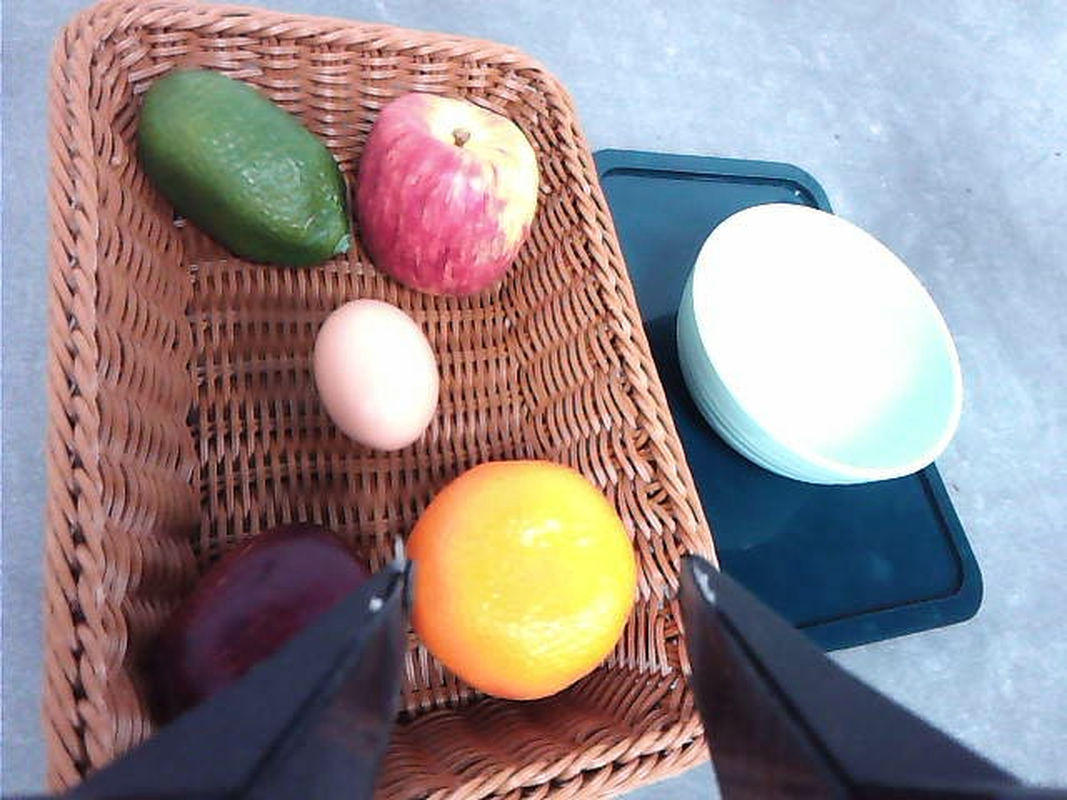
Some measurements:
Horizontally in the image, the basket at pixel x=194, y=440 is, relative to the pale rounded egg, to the left.
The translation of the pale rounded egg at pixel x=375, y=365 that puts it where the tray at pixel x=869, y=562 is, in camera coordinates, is 8.4 inches to the right, 3.6 inches down and 4.0 inches forward.
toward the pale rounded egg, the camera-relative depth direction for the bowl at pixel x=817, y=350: closer
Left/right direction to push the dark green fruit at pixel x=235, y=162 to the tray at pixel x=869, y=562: right.
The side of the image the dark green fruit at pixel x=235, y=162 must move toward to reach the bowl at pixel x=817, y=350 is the right.
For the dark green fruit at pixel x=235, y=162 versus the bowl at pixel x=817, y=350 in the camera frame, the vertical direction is up.
